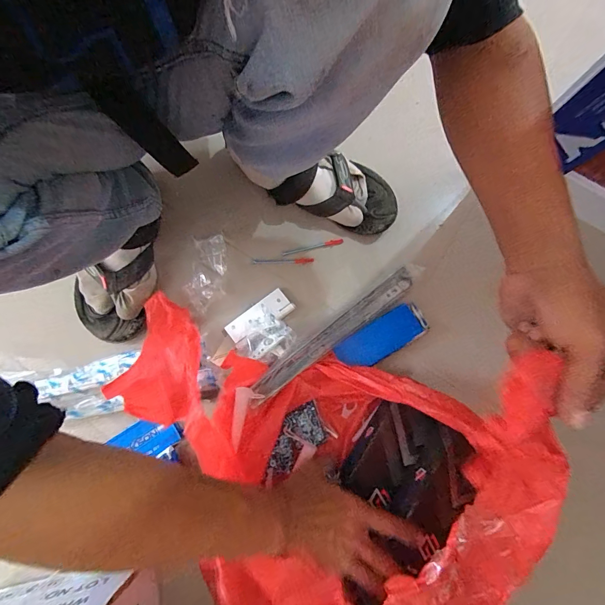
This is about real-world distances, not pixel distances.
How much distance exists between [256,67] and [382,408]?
397 millimetres

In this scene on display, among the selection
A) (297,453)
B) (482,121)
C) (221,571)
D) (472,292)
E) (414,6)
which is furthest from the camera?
(472,292)

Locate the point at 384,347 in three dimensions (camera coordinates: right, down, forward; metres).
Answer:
(0.120, 0.066, 0.510)

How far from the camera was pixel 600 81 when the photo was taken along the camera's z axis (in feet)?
1.19

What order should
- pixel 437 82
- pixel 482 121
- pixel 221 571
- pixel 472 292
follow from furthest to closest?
1. pixel 472 292
2. pixel 221 571
3. pixel 437 82
4. pixel 482 121

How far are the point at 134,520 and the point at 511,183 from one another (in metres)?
0.38

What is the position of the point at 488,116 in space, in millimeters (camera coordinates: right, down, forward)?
(158, -158, 297)

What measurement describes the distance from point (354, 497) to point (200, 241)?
0.41 metres

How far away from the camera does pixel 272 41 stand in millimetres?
194

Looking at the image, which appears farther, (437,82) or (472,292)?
(472,292)

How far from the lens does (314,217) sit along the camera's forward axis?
0.56 m

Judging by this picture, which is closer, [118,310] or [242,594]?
[242,594]

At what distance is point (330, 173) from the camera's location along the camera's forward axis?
21.26 inches

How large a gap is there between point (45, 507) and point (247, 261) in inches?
15.64

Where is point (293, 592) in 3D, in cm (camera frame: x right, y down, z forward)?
(-0.8, 27.2, 32.8)

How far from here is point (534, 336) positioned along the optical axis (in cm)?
28.4

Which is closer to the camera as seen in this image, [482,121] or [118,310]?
[482,121]

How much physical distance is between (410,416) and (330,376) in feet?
0.37

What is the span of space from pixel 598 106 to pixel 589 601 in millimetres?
1365

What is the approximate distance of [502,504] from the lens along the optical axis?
0.32m

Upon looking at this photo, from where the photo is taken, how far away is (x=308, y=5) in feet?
0.57

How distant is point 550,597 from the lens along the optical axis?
1.10 meters

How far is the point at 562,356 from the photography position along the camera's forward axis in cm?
25.2
